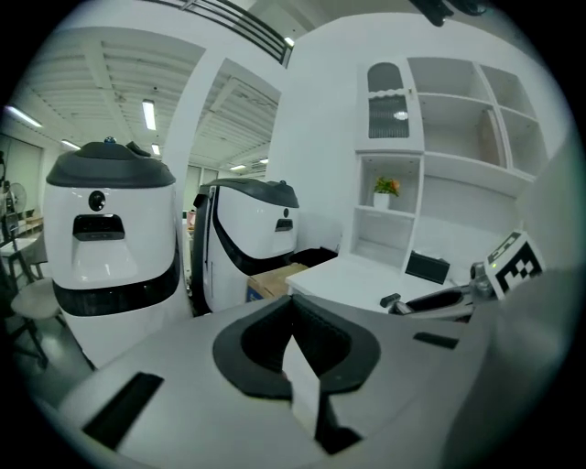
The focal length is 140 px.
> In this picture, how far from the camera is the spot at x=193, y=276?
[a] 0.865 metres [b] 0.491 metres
a
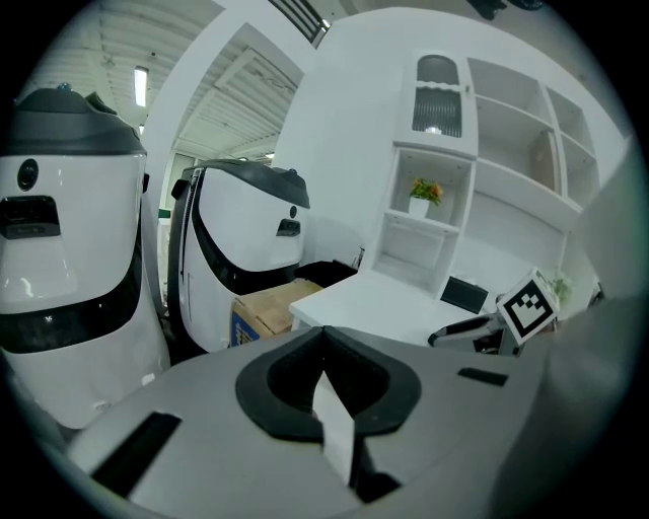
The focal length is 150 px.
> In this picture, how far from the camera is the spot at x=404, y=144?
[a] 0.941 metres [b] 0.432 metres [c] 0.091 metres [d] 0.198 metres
b
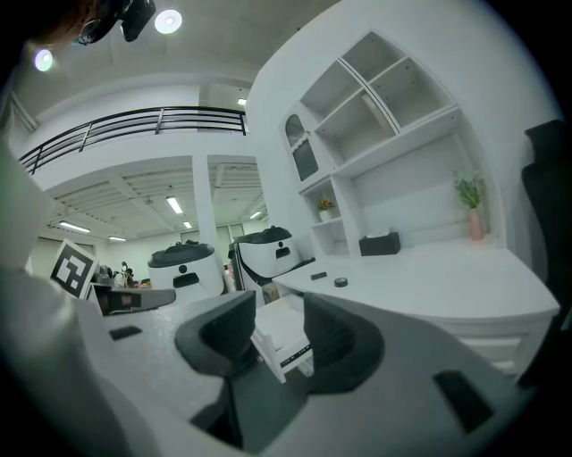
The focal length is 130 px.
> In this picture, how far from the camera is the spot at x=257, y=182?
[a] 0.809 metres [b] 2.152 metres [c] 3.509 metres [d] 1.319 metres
c
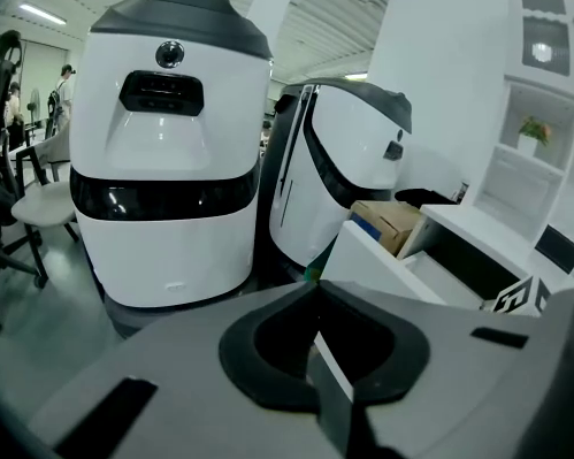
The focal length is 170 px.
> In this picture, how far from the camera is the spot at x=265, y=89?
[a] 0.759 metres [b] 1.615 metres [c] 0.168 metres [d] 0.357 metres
d
